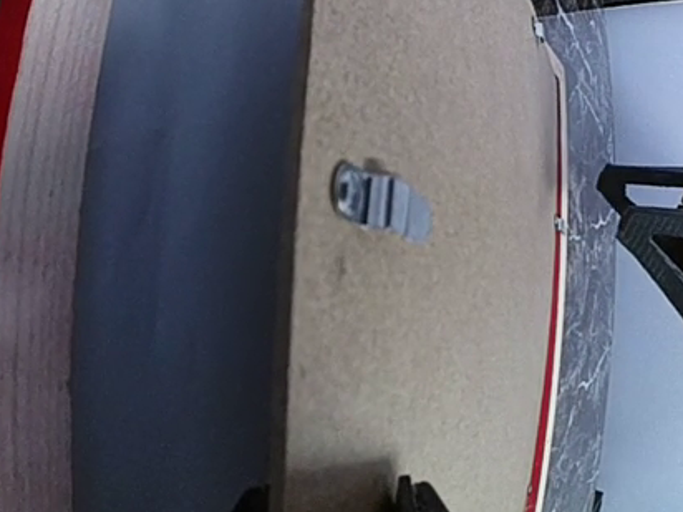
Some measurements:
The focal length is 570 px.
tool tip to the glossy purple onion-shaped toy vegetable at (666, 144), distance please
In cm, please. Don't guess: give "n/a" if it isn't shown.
n/a
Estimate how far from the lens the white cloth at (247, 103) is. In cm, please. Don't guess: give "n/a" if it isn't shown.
n/a
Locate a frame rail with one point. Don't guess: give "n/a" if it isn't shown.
(42, 224)
